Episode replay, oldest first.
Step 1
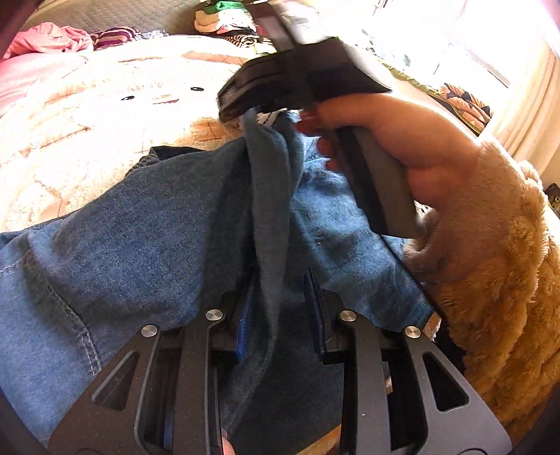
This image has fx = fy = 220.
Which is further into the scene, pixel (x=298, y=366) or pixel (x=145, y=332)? pixel (x=298, y=366)
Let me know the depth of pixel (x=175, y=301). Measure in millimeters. 78 mm
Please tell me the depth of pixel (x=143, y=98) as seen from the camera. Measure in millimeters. 228 mm
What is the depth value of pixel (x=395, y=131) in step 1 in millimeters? 82 mm
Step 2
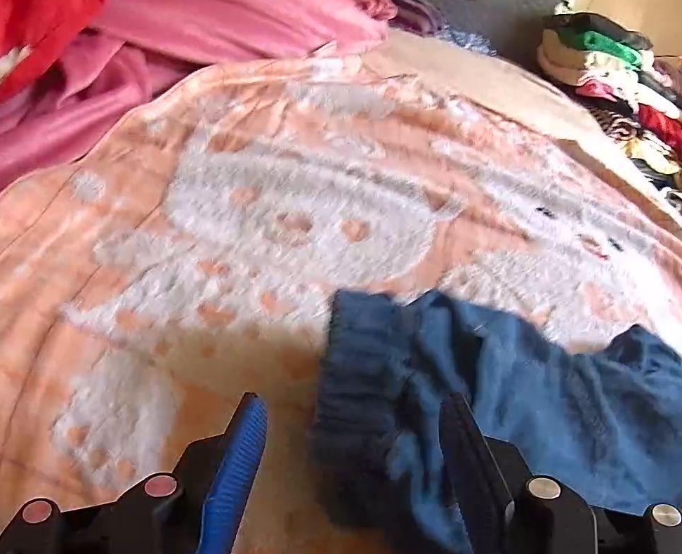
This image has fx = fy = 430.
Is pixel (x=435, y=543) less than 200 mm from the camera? yes
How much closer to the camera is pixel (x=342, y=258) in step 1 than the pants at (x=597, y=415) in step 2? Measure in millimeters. 78 mm
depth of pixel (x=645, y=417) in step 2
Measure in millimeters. 234 mm
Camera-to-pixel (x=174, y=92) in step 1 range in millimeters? 257 mm
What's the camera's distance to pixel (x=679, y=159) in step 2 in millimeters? 1509 mm
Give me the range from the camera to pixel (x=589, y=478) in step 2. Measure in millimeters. 200 mm
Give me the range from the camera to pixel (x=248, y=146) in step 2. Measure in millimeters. 371 mm
